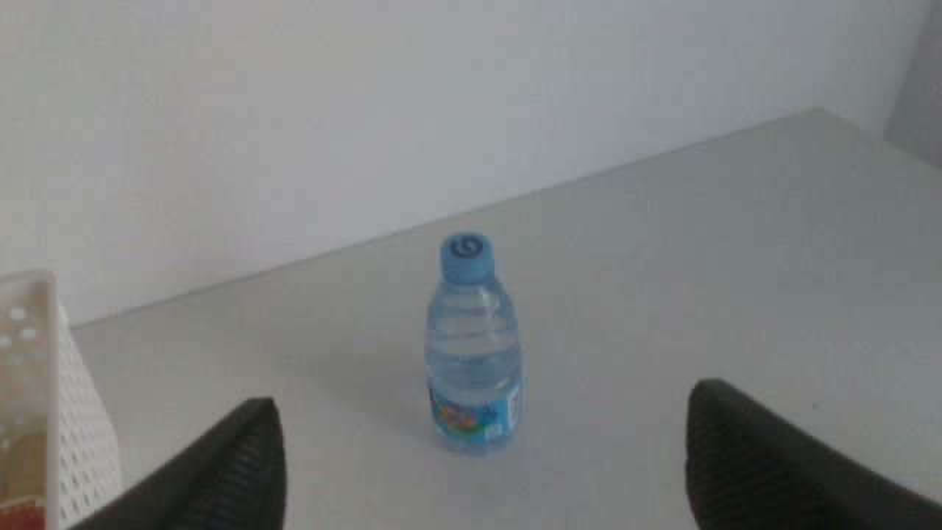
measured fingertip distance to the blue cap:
283 mm
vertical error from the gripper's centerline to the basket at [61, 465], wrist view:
down 137 mm
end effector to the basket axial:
165 mm
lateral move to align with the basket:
left 201 mm
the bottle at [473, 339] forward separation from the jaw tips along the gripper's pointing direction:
271 mm
